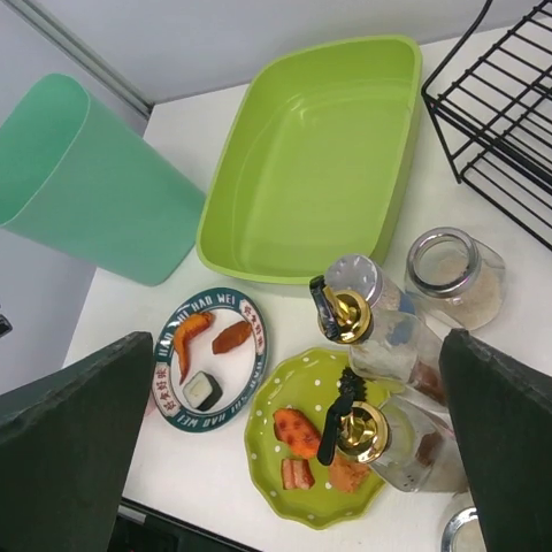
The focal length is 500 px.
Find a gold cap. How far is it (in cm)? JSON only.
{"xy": [362, 442], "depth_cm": 28.1}
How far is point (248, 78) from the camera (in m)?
0.886
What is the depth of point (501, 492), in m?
0.106
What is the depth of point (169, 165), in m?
0.743
